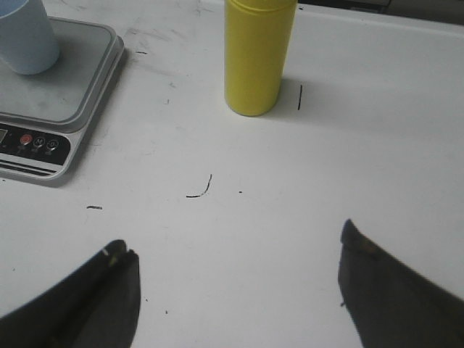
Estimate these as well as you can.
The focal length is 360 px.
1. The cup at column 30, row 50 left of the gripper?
Yes.
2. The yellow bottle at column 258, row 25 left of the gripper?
No.
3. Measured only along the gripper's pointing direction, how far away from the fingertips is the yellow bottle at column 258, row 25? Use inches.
About 8.8 inches.
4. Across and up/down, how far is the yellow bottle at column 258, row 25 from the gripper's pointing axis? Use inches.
Move the gripper 0.8 inches right and 3.0 inches up.
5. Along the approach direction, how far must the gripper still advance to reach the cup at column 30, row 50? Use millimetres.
Still 274 millimetres.
